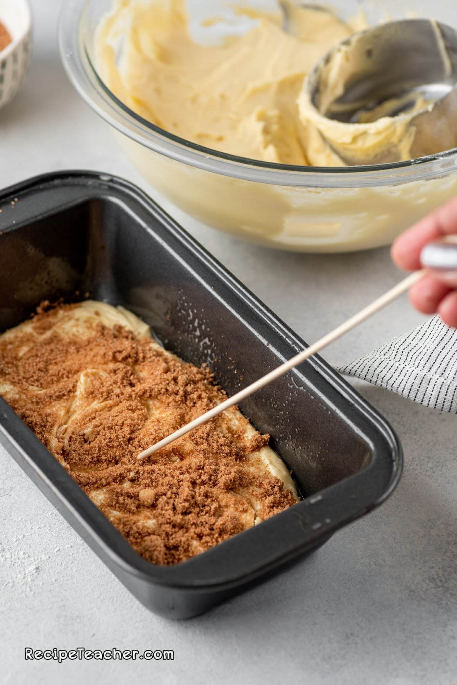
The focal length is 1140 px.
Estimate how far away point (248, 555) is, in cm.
55.6
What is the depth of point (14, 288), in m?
0.75
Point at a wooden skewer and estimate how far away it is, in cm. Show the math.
Position in the image: (291, 361)
Edge pixels: (139, 458), (424, 271)
Size in the image = sqrt((424 - 139)**2 + (458 - 271)**2) = 341 px
True size ~ 17.5 cm
Depth = focal length * true size / size in the image = 1140 * 17.5 / 341 = 58.5 cm
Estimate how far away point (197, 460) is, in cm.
65.8
